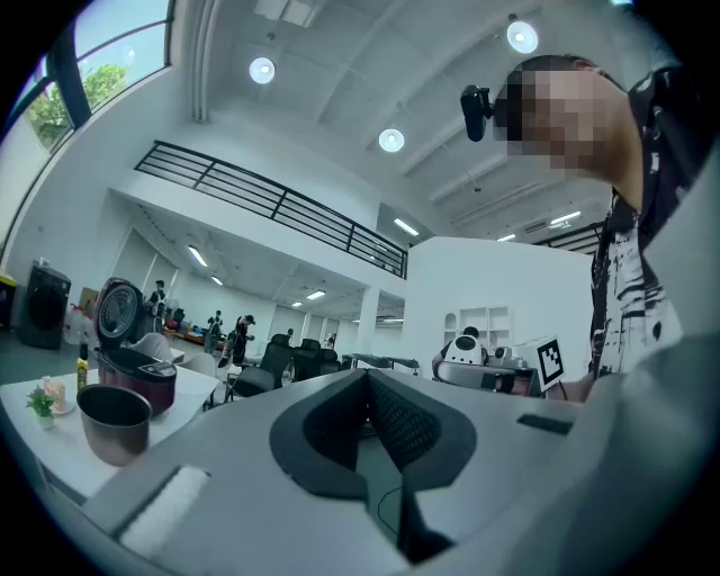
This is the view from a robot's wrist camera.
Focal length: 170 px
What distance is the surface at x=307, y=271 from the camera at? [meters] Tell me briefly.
That's 3.78 m.
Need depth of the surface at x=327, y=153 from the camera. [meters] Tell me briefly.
It's roughly 3.55 m from the lens.
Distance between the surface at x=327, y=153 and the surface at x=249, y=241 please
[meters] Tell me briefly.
About 3.00 m apart.
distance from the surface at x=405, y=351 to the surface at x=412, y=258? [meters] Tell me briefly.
Looks like 2.16 m.
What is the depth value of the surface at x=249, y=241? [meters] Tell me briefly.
2.33 m or so.
